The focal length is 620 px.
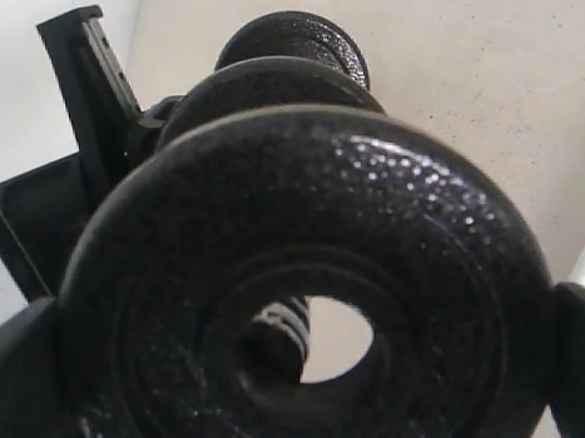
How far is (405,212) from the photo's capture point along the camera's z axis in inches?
3.60

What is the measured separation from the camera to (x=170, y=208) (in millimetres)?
91

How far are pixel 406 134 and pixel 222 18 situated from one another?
55.5 cm

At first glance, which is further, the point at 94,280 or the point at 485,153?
the point at 485,153

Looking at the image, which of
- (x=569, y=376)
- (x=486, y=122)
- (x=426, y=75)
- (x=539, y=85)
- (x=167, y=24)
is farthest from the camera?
(x=167, y=24)

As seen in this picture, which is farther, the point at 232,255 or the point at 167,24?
the point at 167,24

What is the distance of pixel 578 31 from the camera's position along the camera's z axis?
26.5 centimetres

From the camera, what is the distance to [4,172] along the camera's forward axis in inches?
32.85

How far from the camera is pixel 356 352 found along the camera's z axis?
38.3cm

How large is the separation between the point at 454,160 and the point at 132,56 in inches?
33.10

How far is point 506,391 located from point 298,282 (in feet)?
0.110

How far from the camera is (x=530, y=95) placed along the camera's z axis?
0.285 m

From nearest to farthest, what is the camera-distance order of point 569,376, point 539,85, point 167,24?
point 569,376 < point 539,85 < point 167,24

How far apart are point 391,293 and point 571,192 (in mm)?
201

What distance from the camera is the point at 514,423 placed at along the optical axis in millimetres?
89

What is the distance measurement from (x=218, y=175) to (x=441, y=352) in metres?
0.044

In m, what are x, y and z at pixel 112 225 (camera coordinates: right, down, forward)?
(-0.027, 0.001, 0.092)

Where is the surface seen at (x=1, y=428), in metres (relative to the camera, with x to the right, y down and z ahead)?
(-0.035, 0.025, 0.078)

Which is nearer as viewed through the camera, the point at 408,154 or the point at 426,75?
the point at 408,154

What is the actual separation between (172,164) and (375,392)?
48 millimetres

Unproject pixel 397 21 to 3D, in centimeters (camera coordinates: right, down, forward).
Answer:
(6.5, -12.1, 37.0)

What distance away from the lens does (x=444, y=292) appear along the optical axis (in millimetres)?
95

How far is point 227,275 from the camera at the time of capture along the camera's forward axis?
9.5cm
